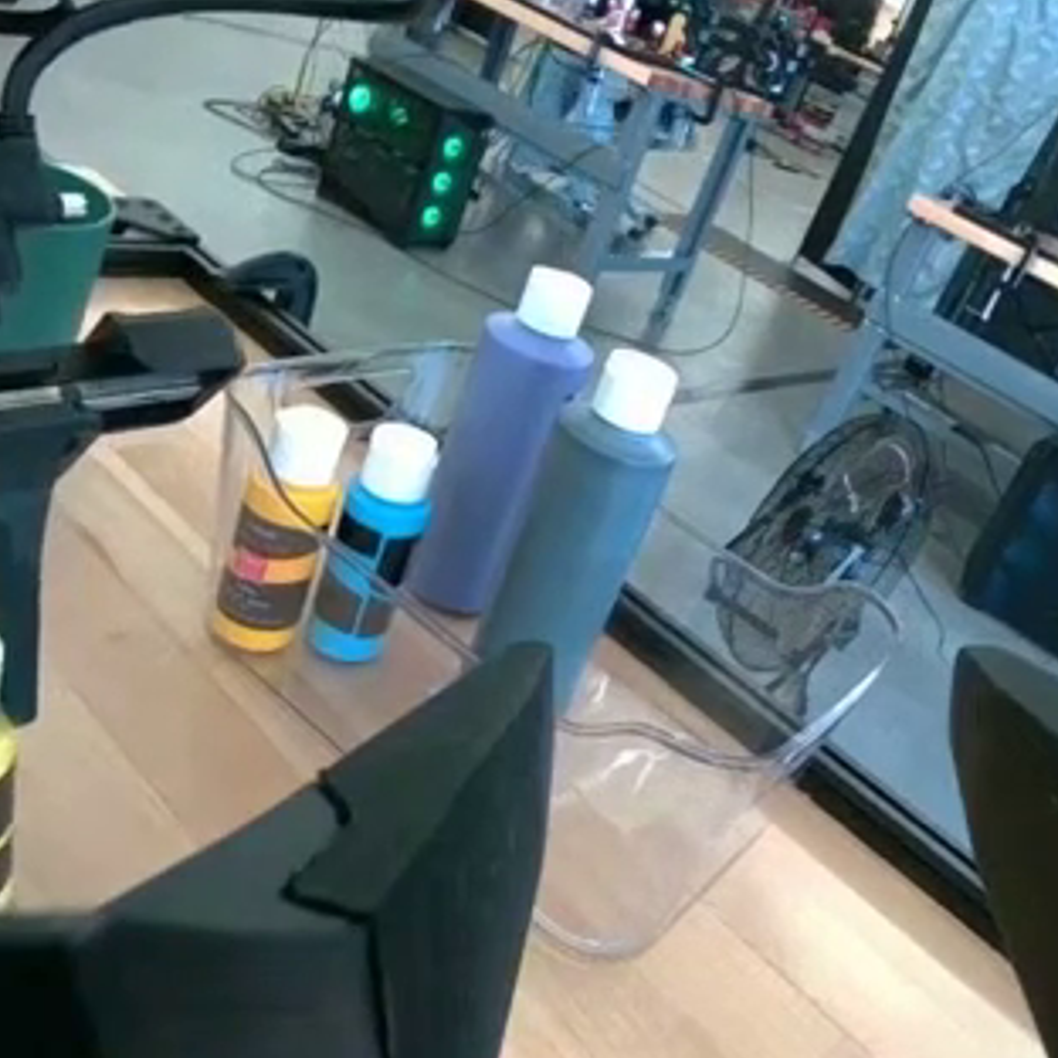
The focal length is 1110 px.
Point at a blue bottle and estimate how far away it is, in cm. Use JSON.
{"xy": [384, 500], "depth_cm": 42.7}
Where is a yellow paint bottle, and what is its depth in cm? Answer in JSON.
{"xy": [296, 493], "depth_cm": 41.7}
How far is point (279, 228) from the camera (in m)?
3.31
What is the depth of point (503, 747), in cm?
8.3
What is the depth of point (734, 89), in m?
3.45
